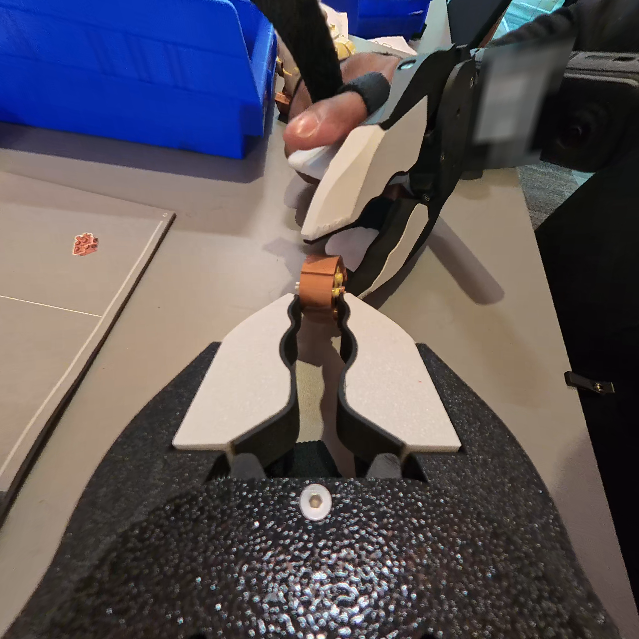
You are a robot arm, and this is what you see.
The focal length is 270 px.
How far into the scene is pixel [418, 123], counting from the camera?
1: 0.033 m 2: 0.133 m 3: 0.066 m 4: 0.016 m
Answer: 2
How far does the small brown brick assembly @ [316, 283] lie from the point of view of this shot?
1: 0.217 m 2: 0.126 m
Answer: 2
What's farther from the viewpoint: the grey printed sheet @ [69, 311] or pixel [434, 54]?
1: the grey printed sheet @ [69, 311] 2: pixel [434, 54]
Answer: 1
